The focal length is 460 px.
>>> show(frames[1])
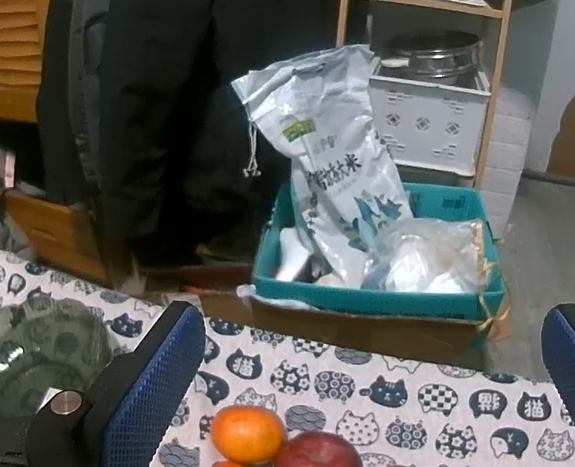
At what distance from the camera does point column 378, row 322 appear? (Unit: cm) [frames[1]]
approx. 63.0 cm
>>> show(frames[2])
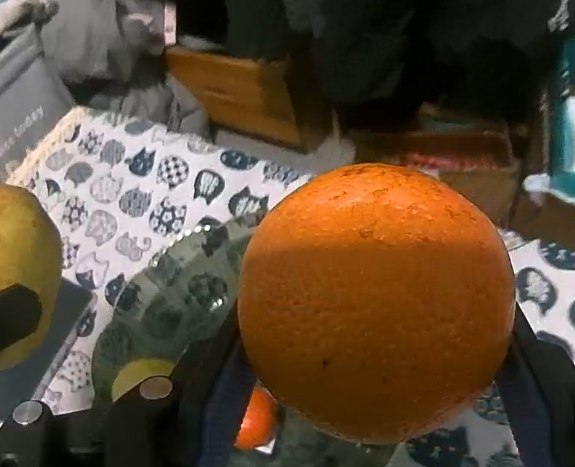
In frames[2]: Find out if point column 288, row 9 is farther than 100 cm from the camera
nope
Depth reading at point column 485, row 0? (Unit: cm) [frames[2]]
approx. 46.4 cm
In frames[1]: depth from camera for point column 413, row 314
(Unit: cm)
approx. 60.9 cm
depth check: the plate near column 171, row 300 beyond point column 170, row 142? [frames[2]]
nope
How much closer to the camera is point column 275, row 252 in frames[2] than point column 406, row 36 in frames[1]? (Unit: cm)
80.5 cm
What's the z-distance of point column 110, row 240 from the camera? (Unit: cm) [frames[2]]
approx. 45.2 cm
